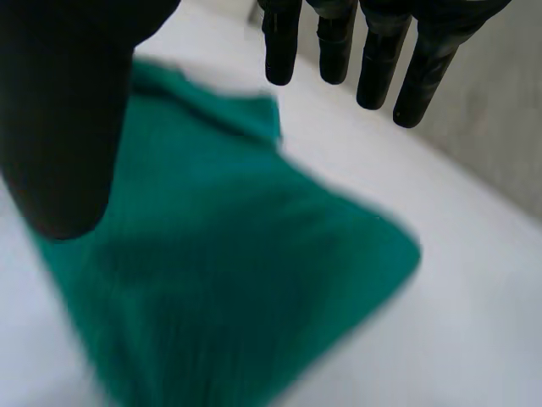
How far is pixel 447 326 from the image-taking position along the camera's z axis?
9.32 inches

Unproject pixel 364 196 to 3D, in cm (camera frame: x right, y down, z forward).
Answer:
(9.9, -0.5, 34.2)

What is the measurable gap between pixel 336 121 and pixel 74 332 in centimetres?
44.6

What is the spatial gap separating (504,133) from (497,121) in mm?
23

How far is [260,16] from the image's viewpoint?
882 millimetres

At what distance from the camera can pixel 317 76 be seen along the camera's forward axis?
0.708 metres

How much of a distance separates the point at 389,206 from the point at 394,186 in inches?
2.22

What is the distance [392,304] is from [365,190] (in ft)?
0.491

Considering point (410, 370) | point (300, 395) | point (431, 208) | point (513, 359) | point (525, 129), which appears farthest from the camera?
point (525, 129)

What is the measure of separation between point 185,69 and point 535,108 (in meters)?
0.539

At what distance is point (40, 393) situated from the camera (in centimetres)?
11.6

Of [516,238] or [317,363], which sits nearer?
[317,363]

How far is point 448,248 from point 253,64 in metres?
0.416

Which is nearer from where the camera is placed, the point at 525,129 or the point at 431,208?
the point at 431,208

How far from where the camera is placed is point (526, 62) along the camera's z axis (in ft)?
1.711

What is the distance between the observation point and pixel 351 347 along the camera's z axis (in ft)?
0.614

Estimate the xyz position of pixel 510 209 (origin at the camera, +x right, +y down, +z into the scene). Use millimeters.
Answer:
(399, 14, 544)

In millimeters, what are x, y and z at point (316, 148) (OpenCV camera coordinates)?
(56, -60, 386)

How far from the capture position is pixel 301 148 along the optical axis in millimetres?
369

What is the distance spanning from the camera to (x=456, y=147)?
0.609 meters

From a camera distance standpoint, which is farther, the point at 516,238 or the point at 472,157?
the point at 472,157

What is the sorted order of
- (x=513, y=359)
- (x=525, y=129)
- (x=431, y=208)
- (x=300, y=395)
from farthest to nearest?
(x=525, y=129)
(x=431, y=208)
(x=513, y=359)
(x=300, y=395)

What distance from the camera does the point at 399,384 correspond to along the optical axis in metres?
0.182
